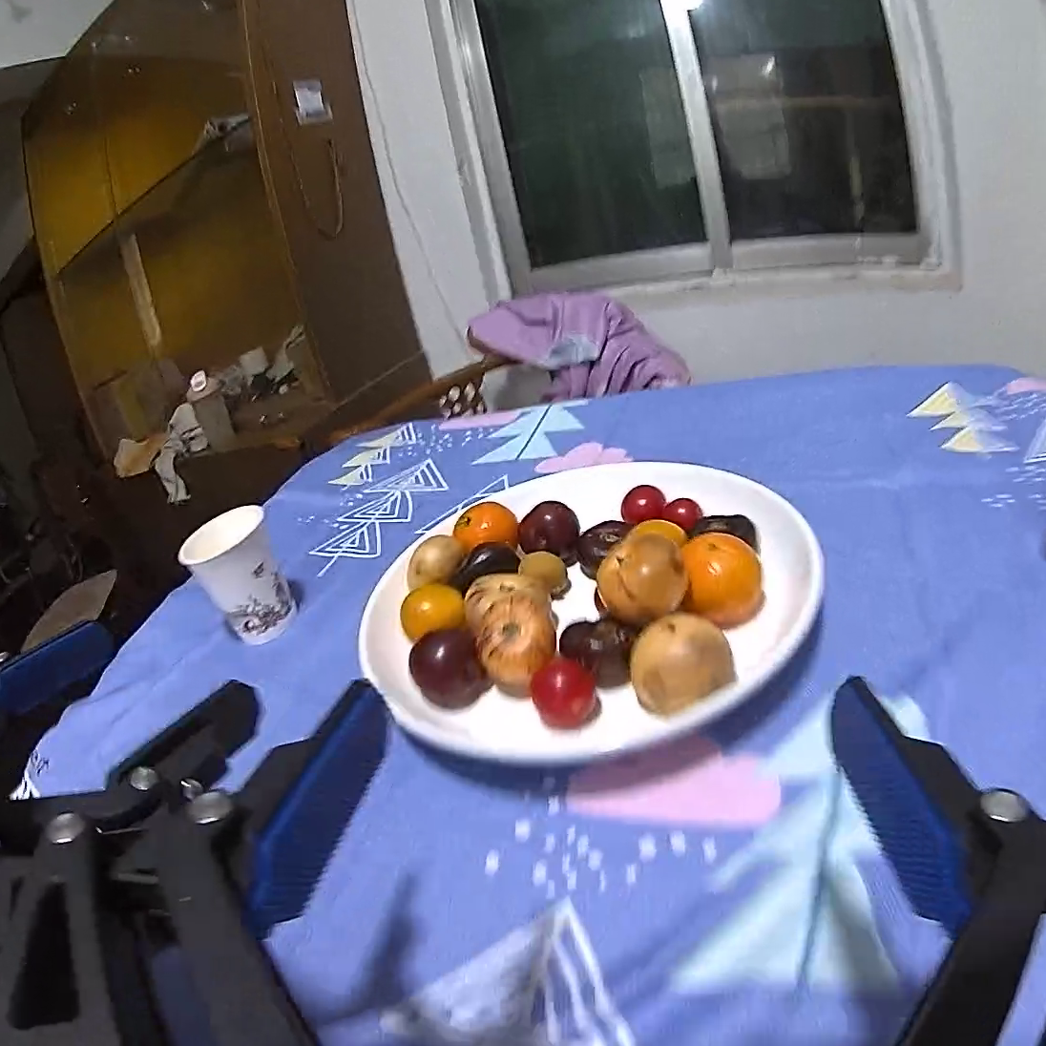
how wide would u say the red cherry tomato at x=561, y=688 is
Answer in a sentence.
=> I'd say 1.2 inches.
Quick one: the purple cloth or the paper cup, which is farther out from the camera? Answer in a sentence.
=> The purple cloth is further away.
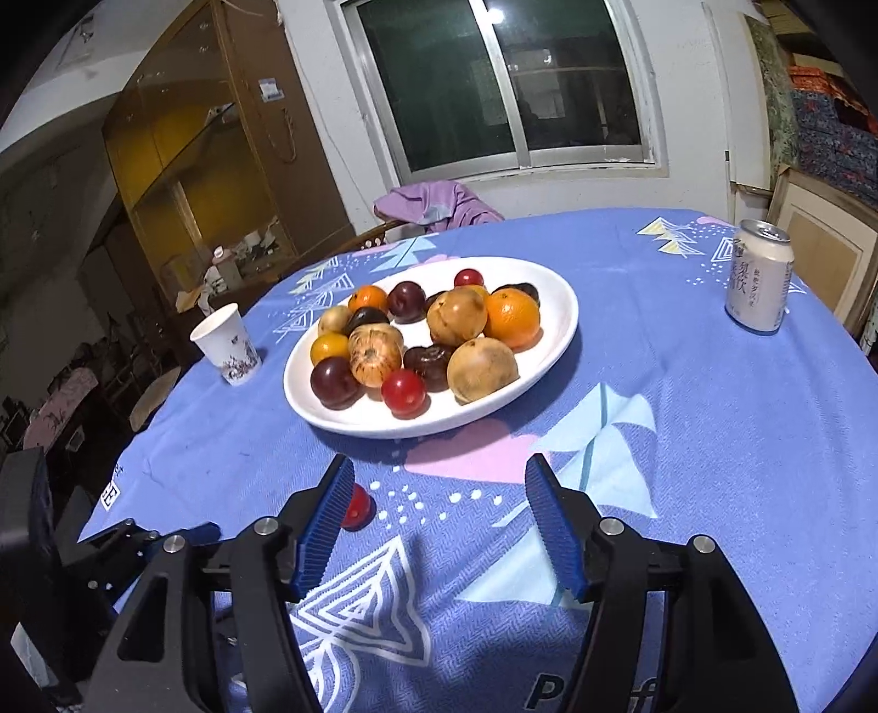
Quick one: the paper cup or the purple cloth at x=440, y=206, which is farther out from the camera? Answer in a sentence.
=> The purple cloth is further away.
